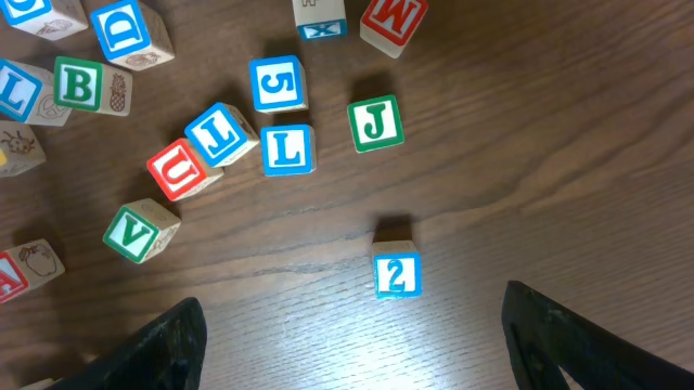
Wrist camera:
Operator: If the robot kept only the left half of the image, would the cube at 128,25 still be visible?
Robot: yes
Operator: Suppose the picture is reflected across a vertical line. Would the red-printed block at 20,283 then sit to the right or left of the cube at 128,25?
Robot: right
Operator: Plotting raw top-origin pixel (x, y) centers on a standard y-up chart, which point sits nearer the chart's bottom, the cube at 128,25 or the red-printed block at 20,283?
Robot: the cube
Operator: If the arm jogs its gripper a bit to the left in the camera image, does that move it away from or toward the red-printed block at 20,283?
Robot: toward
